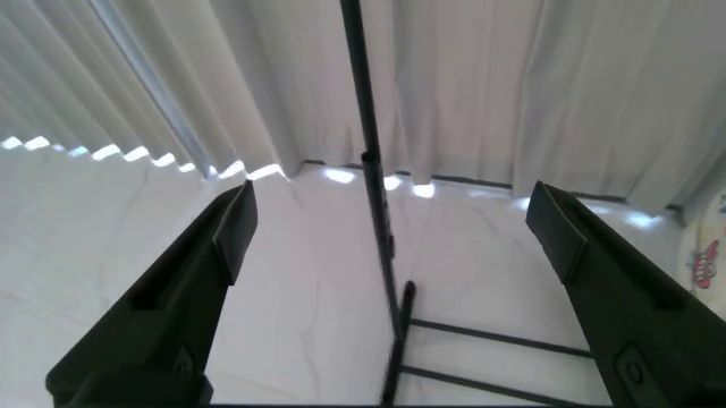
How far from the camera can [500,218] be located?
4.501 ft

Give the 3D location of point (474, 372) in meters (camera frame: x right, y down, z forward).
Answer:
(0.326, 0.469, 1.045)

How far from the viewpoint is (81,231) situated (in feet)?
5.478

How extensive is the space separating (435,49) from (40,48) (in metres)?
1.567

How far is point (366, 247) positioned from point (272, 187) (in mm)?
548

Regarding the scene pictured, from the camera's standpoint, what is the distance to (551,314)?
1.119m

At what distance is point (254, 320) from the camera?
1256mm

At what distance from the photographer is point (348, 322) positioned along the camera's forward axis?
3.924ft

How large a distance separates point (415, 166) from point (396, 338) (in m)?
0.681

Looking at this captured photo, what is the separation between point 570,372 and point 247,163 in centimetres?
141.3

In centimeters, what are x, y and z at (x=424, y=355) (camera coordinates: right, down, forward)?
(19.3, 44.1, 109.7)

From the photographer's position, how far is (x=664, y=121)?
112.1cm

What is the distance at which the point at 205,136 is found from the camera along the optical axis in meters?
1.598

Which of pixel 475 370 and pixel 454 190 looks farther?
pixel 454 190

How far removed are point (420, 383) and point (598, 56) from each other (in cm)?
106.7

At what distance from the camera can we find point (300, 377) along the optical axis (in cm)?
110.3

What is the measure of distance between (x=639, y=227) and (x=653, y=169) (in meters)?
0.205

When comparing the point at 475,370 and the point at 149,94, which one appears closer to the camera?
the point at 475,370

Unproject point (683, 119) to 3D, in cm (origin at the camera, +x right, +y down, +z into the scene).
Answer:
(96.0, -25.9, 108.8)

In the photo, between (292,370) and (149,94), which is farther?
(149,94)

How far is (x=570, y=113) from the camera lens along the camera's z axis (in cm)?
120.1
